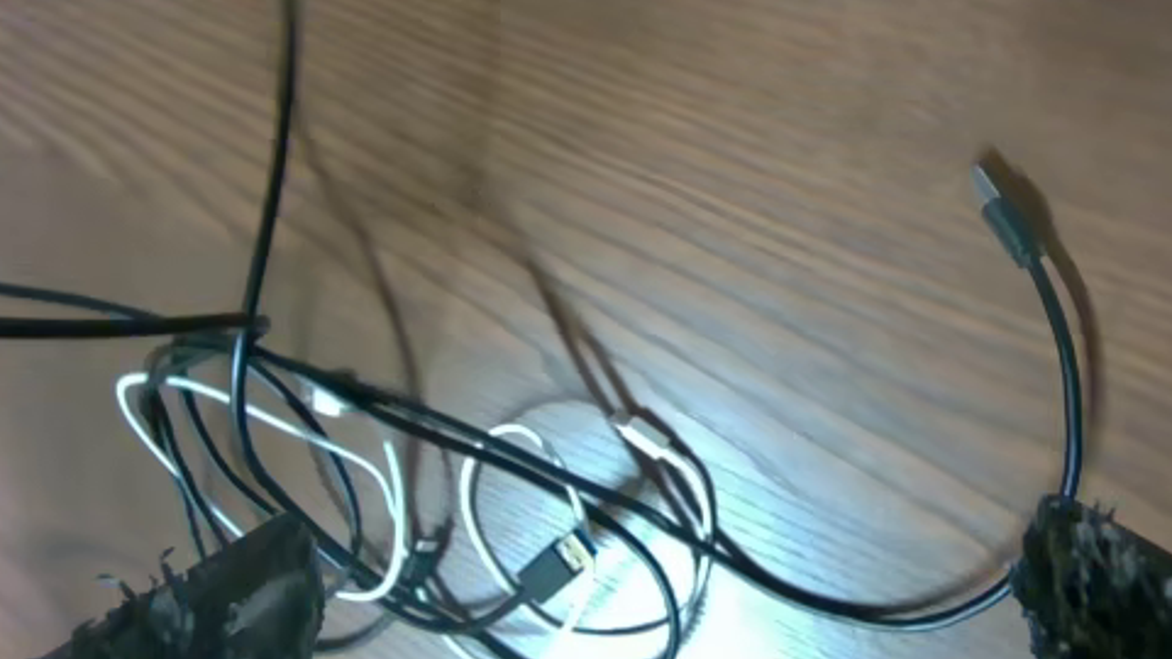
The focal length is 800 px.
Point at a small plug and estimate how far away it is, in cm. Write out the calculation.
Pixel: (1007, 220)
Opposite edges: (973, 172), (1034, 260)
Size in the image = sqrt((1034 - 973)^2 + (260 - 172)^2) = 107 px
Real size: about 3.4 cm
Distance = focal length * real size / size in the image = 800 * 3.4 / 107 = 25.4 cm
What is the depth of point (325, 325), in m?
0.353
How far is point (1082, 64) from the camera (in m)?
0.247
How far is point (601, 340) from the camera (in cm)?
30.9
